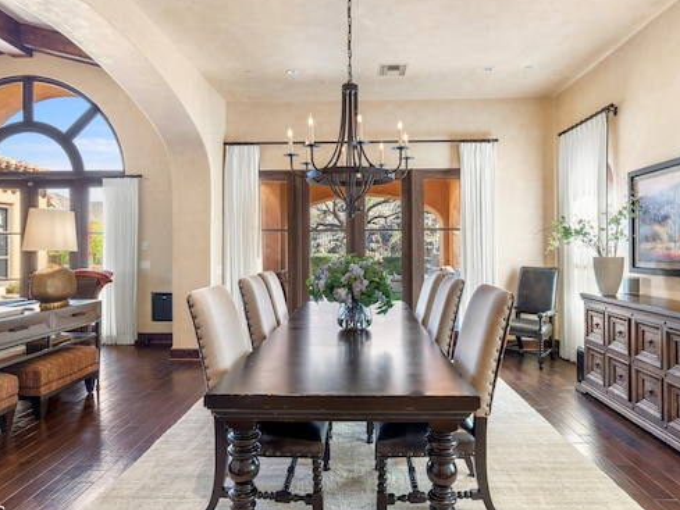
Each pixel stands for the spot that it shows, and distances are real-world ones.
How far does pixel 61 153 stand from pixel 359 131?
202 inches

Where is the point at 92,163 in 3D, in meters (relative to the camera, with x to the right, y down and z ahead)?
(-3.31, -1.23, 6.02)

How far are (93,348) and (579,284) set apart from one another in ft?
15.3

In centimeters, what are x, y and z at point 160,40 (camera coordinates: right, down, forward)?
(-152, -182, 378)

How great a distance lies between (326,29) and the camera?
3.70 m

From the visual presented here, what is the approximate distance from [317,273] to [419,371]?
102 cm

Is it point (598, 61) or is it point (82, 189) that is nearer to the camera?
point (598, 61)

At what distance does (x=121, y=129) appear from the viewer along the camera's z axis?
5.92m

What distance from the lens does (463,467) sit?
2564 millimetres

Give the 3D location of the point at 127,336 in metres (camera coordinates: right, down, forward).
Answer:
(-2.77, 1.07, 5.94)

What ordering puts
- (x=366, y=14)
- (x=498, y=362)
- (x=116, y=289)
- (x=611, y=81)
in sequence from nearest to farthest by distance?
1. (x=498, y=362)
2. (x=366, y=14)
3. (x=611, y=81)
4. (x=116, y=289)

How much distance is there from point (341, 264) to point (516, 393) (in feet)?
7.34

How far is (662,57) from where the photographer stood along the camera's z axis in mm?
3356

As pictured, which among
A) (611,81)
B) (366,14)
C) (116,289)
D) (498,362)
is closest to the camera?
(498,362)

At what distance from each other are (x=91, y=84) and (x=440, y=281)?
17.7 feet

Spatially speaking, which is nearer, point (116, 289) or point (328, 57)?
point (328, 57)

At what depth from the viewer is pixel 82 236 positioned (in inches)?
237

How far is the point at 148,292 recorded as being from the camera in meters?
5.96

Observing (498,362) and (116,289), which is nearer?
(498,362)

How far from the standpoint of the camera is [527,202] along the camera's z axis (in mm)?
5372

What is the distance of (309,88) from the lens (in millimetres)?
5117

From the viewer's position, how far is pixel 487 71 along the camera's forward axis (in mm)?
4572

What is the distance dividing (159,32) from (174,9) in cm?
43
